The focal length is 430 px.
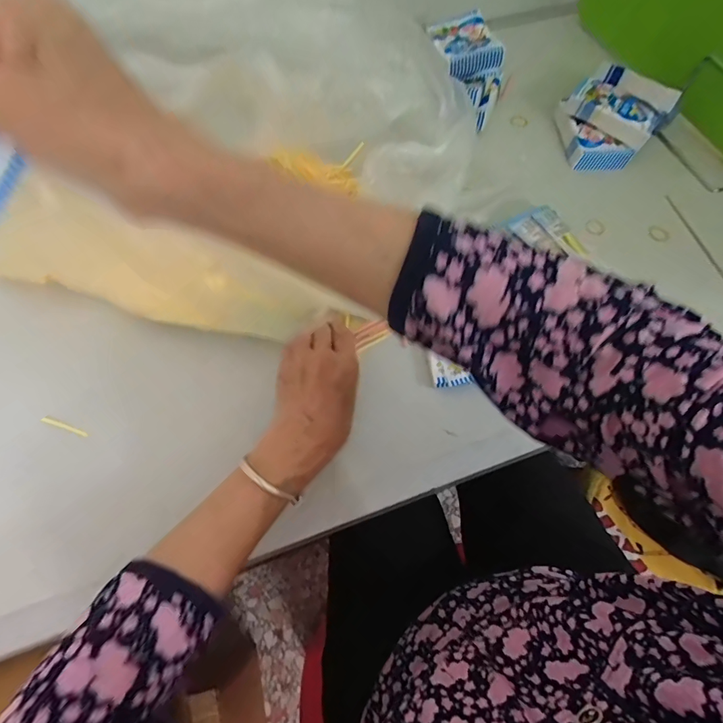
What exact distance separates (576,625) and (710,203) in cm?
51.9

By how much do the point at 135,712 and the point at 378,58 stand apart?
0.525 m

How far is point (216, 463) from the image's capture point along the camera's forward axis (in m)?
0.394

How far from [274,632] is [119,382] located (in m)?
0.591

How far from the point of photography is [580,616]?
0.276 meters

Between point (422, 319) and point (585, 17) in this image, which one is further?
point (585, 17)

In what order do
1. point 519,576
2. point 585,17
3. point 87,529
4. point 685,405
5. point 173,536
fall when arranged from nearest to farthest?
point 685,405 < point 173,536 < point 87,529 < point 519,576 < point 585,17

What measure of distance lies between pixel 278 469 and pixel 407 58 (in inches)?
16.15

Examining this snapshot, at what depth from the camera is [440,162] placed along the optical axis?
0.437 m

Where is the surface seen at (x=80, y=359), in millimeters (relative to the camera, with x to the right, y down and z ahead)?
(-277, -2, 420)

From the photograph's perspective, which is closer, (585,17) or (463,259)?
(463,259)

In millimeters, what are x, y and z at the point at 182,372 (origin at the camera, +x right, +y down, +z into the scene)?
(-180, 11, 426)

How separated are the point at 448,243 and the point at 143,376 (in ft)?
1.142

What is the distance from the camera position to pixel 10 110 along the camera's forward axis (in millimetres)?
157

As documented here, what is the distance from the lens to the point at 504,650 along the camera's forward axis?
30.4cm

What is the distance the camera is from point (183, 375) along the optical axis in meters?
0.425

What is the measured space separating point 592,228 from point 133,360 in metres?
0.522

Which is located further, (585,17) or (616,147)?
(585,17)

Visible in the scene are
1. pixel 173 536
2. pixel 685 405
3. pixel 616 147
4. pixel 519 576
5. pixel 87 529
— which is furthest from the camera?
pixel 616 147

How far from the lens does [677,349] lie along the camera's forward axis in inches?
7.34

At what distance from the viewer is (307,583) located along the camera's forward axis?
803mm

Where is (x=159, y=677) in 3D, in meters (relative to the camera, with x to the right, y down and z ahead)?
(-0.101, 0.159, 0.213)

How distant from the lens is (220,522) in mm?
270
